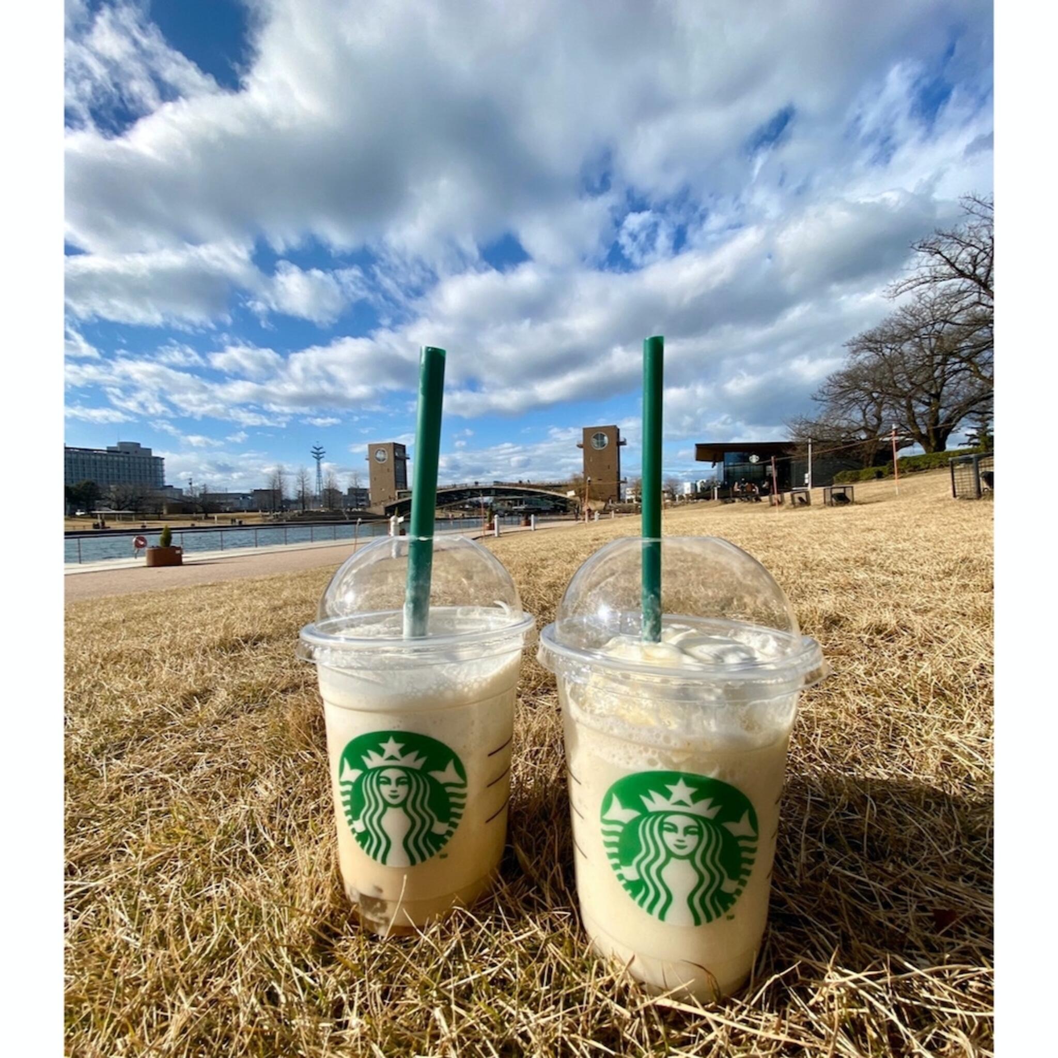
In the depth comparison of the starbucks cup at (676, 756) and the clear dome lid at (694, 623), the closer one is the starbucks cup.
The green straw at (652, 488) is at a depth of 220 mm.
The camera sees the spot at pixel (607, 870) at a depth of 206 mm.
From where the picture was taken, the spot at pixel (366, 703) is about 214 mm away.
The starbucks cup at (676, 756) and the clear dome lid at (694, 623) sit about 51 mm from each other.
